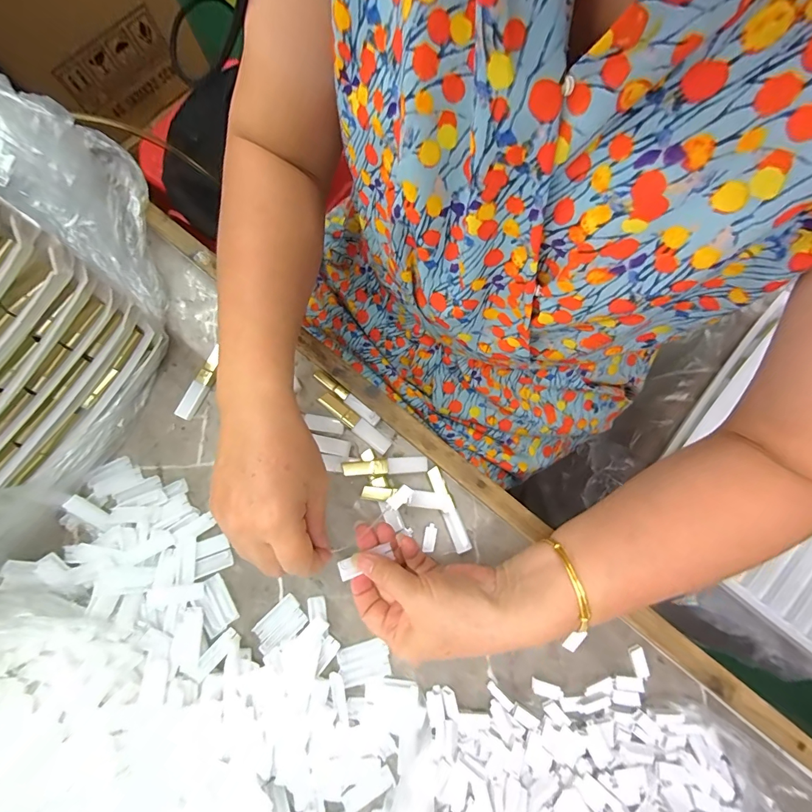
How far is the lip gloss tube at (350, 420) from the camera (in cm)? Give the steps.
Edge pixels: (322, 395), (387, 450)
Real size ~ 7.7 cm
Size in the image = sqrt((387 - 322)**2 + (450 - 395)**2) = 85 px
Focal length ~ 400 px
Depth = focal length * real size / size in the image = 400 * 7.7 / 85 = 36.2 cm
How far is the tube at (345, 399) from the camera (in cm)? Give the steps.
Edge pixels: (315, 371), (378, 423)
Real size ~ 7.5 cm
Size in the image = sqrt((378 - 315)**2 + (423 - 371)**2) = 82 px
Depth = focal length * real size / size in the image = 400 * 7.5 / 82 = 36.6 cm
